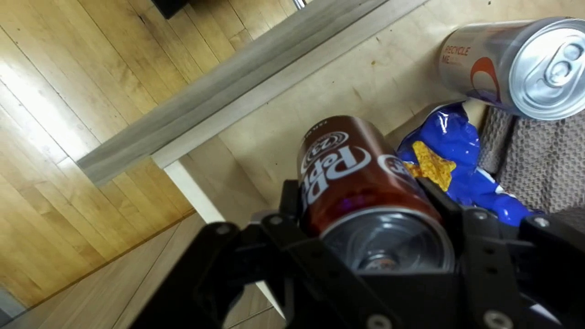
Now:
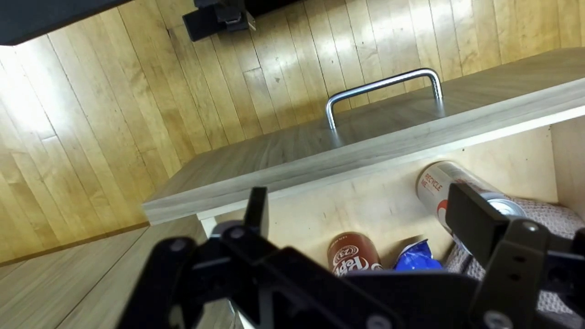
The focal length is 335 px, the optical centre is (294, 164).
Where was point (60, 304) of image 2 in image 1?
[108, 314]
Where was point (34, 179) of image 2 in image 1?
[62, 205]
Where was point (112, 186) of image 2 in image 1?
[135, 192]
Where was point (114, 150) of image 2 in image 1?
hidden
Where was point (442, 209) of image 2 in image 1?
[479, 72]
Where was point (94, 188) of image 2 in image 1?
[120, 199]
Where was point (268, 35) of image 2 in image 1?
out of view
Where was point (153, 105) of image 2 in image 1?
[149, 100]
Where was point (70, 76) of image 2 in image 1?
[62, 93]
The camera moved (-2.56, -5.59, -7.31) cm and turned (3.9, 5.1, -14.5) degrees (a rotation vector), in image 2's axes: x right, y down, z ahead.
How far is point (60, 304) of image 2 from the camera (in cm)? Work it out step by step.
Same point in image 1: (108, 314)
Lens distortion: small
Without the rotation = (108, 314) rotated by (-3.9, -5.1, 14.5) degrees = (22, 291)
Shift in x = 22 - 60 = -38 px
Pixels from centre = 22 - 294 = -272 px
Depth = (focal length * move right - pixels from centre * move ahead) / shift = (335 * (-2.56) - (-272) * (-7.31)) / (-38) = (-857.6 - 1988.32) / (-38) = -2845.92 / (-38) = 74.9 cm
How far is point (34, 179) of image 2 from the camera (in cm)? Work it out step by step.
Same point in image 1: (62, 205)
Lens distortion: small
Without the rotation = (62, 205) rotated by (-3.9, -5.1, 14.5) degrees = (8, 164)
Shift in x = 8 - 34 = -26 px
Pixels from centre = 8 - 294 = -286 px
Depth = (focal length * move right - pixels from centre * move ahead) / shift = (335 * (-2.56) - (-286) * (-7.31)) / (-26) = (-857.6 - 2090.66) / (-26) = -2948.26 / (-26) = 113.4 cm
